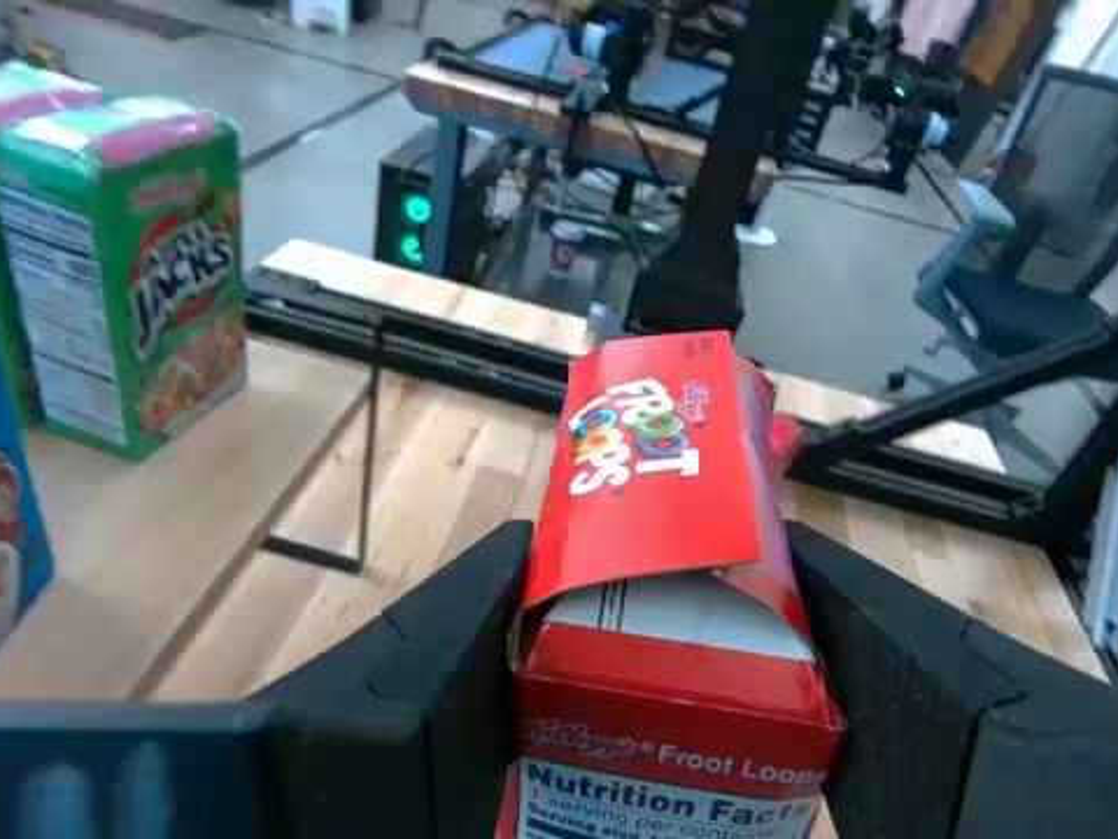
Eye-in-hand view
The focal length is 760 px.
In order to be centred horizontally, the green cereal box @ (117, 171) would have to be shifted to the right.
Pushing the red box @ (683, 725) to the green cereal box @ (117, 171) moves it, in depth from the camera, farther
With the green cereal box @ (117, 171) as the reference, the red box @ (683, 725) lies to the right in the picture.
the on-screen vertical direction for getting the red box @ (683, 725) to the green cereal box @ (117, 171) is up
